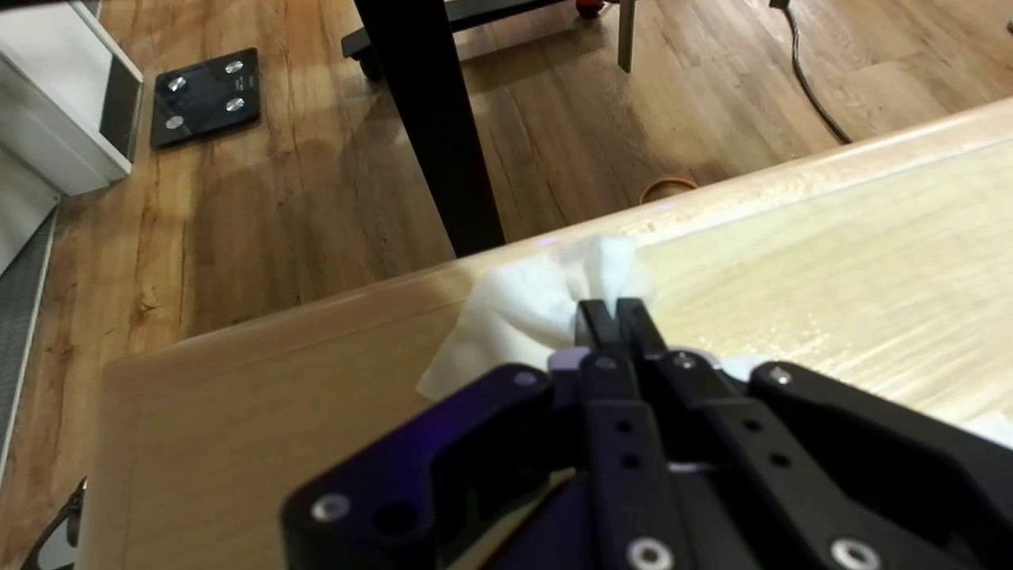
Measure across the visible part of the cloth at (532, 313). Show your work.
Real size ≈ 6.9 cm
Endpoints: (440, 348), (648, 270)
Size in the image = √((648 - 440)² + (348 - 270)²) = 222 px
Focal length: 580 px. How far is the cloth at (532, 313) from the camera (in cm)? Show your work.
Distance from the camera = focal length · real size / size in the image = 580 · 6.9 / 222 = 18.0 cm
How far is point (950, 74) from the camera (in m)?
1.217
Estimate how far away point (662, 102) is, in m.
1.282
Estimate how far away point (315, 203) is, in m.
1.266
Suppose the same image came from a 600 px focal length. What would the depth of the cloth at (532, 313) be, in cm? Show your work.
Distance from the camera = focal length · real size / size in the image = 600 · 6.9 / 222 = 18.6 cm
